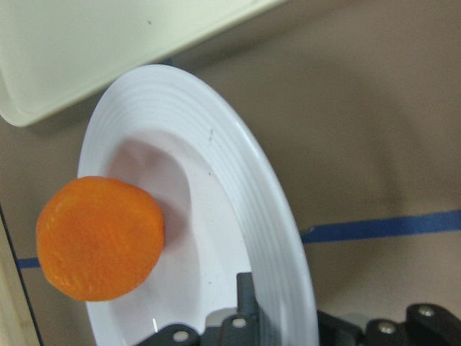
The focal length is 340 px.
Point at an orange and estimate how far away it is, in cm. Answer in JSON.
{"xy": [101, 238], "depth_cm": 17.2}
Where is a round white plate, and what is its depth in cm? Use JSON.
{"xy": [163, 135], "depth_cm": 16.1}
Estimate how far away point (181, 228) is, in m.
0.19
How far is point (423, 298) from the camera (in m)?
0.18
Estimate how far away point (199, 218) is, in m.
0.18
